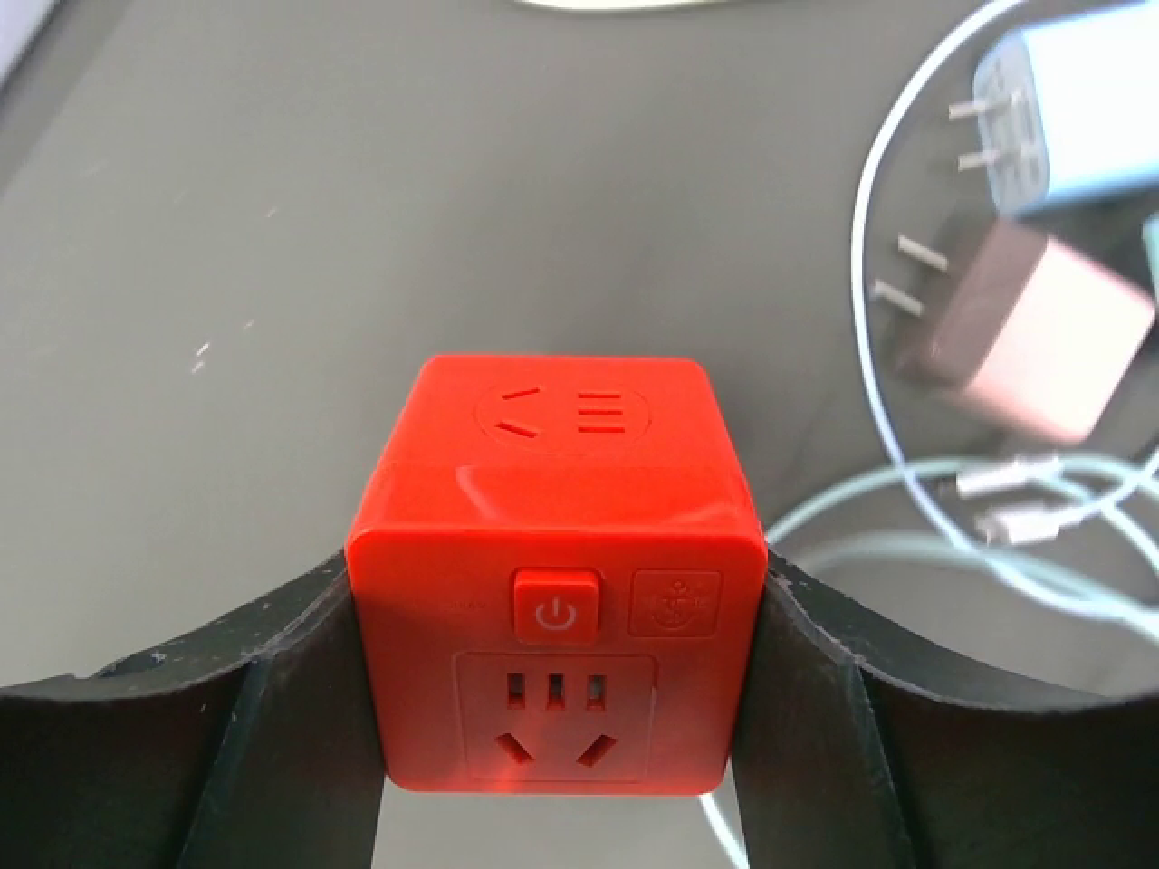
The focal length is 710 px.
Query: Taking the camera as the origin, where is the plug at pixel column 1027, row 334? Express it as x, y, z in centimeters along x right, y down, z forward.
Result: [10.5, -2.5, 16.5]
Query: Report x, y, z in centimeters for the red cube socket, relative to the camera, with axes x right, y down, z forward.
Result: [-0.3, 1.6, 9.8]
